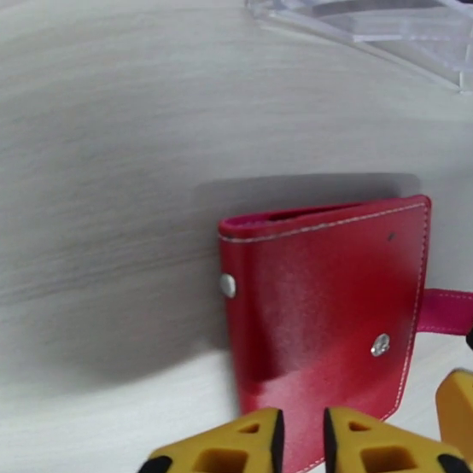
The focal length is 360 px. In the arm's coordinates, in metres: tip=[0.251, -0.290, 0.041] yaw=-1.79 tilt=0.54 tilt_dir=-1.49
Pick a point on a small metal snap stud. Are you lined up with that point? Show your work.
Small metal snap stud: at (382, 345)
Going straight down, the gripper lands at: (271, 398)
Gap right in the image ≈ 0.046 m
Gap up in the image ≈ 0.003 m
Image right, in the arm's axes = (cos(yaw), sin(yaw)) = (cos(-1.79), sin(-1.79)) = (-0.217, -0.976)
Image up, in the arm's axes = (-sin(yaw), cos(yaw)) = (0.976, -0.217)
Move = gap right · image right + gap up · image up = 0.046 · (-0.217, -0.976) + 0.003 · (0.976, -0.217) = (-0.007, -0.046) m
Goal = tip + move = (0.251, -0.290) + (-0.007, -0.046) = (0.244, -0.336) m
Distance to move = √((-0.007)² + (-0.046)²) = 0.047 m
Lined up (within 0.02 m)? 0.047 ≥ 0.02, so no
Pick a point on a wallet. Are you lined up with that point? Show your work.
Wallet: at (329, 300)
Going straight down, the gripper lands at: (271, 398)
Gap right in the image ≈ 0.020 m
Gap up in the image ≈ 0.029 m
Image right, in the arm's axes = (cos(yaw), sin(yaw)) = (cos(-1.79), sin(-1.79)) = (-0.217, -0.976)
Image up, in the arm's axes = (-sin(yaw), cos(yaw)) = (0.976, -0.217)
Move = gap right · image right + gap up · image up = 0.020 · (-0.217, -0.976) + 0.029 · (0.976, -0.217) = (0.024, -0.026) m
Goal = tip + move = (0.251, -0.290) + (0.024, -0.026) = (0.275, -0.316) m
Distance to move = √(0.024² + (-0.026)²) = 0.035 m
Lined up (within 0.02 m)? 0.035 ≥ 0.02, so no
